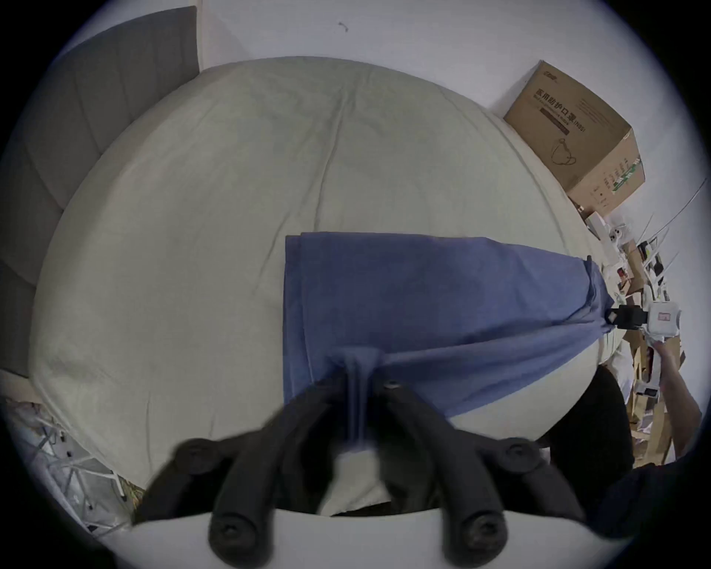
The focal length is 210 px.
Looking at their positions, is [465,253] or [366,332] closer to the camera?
[366,332]

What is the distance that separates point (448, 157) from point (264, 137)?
0.893 ft

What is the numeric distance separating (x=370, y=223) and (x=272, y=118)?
0.240 meters

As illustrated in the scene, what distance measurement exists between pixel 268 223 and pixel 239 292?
0.208ft

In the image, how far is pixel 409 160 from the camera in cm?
24.4

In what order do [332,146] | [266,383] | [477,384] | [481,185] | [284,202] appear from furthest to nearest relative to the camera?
1. [481,185]
2. [332,146]
3. [284,202]
4. [477,384]
5. [266,383]

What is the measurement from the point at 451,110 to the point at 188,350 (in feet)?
2.405

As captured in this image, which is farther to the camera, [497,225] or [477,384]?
[497,225]

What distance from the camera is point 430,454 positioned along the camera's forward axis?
0.046 m

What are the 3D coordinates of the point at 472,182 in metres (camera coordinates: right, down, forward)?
(0.176, -0.155, 0.262)

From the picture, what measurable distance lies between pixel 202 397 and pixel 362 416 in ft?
0.375

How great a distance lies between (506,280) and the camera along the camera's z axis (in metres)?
0.185

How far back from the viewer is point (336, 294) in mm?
150

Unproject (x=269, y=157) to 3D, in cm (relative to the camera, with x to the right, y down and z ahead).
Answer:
(-9.7, -14.5, 19.6)

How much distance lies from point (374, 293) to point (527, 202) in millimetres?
389

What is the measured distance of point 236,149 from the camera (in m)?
0.194

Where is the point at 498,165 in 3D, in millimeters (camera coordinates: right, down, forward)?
(298, -252, 329)

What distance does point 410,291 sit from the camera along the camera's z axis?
16.3cm

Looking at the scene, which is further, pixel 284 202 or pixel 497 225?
pixel 497 225

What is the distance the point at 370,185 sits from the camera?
0.677ft

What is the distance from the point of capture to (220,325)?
13.0 centimetres

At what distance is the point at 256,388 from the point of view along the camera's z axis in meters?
0.121

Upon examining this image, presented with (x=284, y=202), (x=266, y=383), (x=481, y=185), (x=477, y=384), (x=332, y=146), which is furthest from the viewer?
(x=481, y=185)
